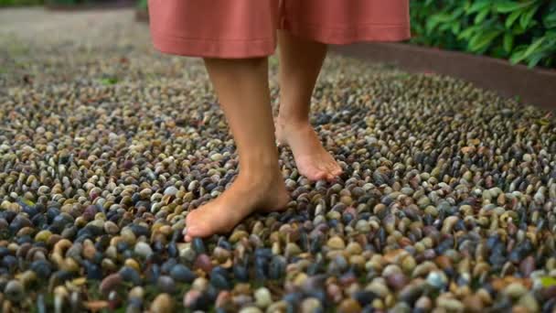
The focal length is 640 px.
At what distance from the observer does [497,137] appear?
7.73ft

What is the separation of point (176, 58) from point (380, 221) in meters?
3.71

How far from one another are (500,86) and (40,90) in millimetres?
2451

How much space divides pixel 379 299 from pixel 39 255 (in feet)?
2.41

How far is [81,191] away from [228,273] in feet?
2.32

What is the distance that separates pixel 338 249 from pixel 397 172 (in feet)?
2.04

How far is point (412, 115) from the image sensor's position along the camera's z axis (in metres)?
2.73

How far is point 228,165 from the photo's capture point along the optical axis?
80.9 inches

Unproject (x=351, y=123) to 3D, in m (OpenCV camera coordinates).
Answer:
(0.31, -0.14, 2.70)

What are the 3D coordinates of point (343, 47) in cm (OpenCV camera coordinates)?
(51, -85, 499)

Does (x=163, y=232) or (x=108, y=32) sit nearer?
(x=163, y=232)

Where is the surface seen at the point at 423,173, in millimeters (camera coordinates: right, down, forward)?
(440, 51, 1932)

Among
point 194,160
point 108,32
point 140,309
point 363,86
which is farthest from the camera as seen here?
point 108,32

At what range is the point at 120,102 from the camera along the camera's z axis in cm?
324

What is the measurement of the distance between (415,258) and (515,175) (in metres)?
0.74

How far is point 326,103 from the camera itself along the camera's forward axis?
3.03 metres

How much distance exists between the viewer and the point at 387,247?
55.2 inches

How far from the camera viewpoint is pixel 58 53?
533cm

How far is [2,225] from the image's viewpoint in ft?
5.19

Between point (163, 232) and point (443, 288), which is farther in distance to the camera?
point (163, 232)

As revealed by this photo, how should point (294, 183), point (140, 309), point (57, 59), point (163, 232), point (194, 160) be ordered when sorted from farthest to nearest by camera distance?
point (57, 59), point (194, 160), point (294, 183), point (163, 232), point (140, 309)

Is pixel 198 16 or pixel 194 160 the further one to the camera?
pixel 194 160

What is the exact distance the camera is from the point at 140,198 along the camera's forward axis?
1.79m
